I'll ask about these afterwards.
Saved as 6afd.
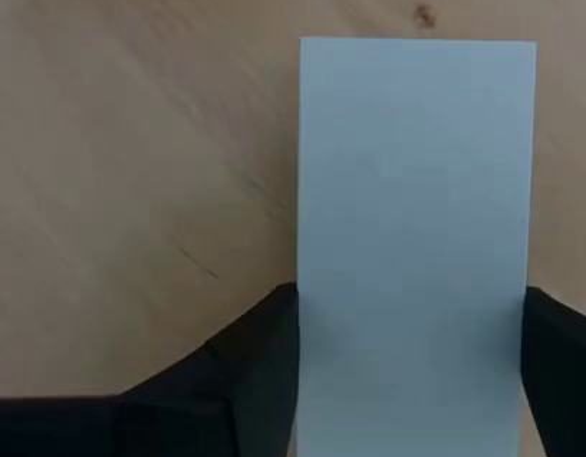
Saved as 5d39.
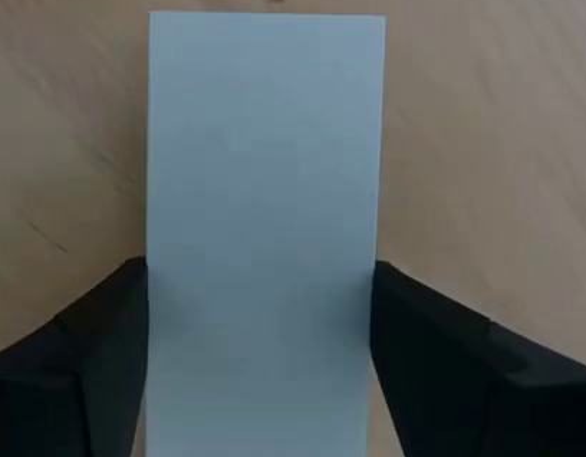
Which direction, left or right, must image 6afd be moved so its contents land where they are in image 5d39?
left

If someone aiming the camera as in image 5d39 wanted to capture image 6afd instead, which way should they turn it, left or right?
left

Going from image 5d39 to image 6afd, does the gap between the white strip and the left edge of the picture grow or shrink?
grow

